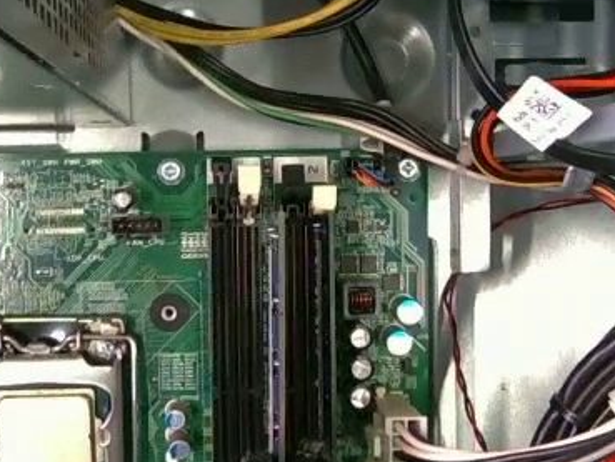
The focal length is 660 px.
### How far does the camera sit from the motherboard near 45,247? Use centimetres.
~19.7 centimetres

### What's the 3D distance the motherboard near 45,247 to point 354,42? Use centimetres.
~11.6 centimetres

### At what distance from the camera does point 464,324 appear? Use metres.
~0.226 metres

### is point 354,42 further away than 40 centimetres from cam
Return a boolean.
False

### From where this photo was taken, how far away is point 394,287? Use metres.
~0.208 metres

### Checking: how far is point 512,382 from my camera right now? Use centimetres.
~23.2 centimetres

